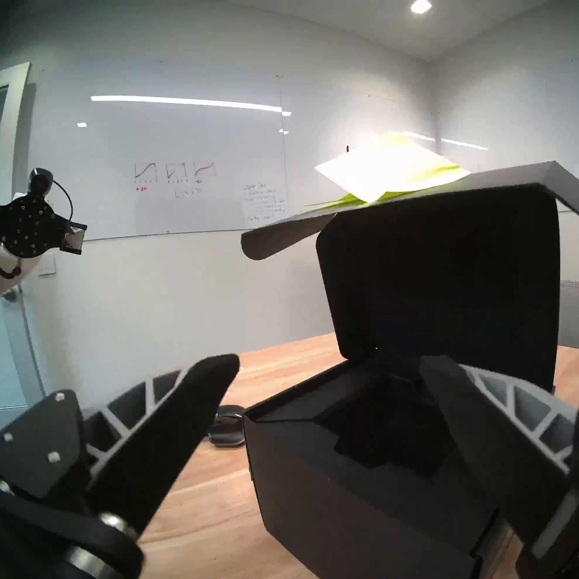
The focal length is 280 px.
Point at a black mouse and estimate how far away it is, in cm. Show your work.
Pixel: (226, 423)
Opposite edges: (225, 404), (226, 447)
Apparent size = sqrt((226 - 225)^2 + (447 - 404)^2) = 43 px
Real size ≈ 6.8 cm
Distance from the camera = focal length * real size / apparent size = 280 * 6.8 / 43 = 44.3 cm
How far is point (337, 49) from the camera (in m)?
2.297
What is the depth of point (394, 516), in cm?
14.1
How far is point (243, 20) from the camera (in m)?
1.882
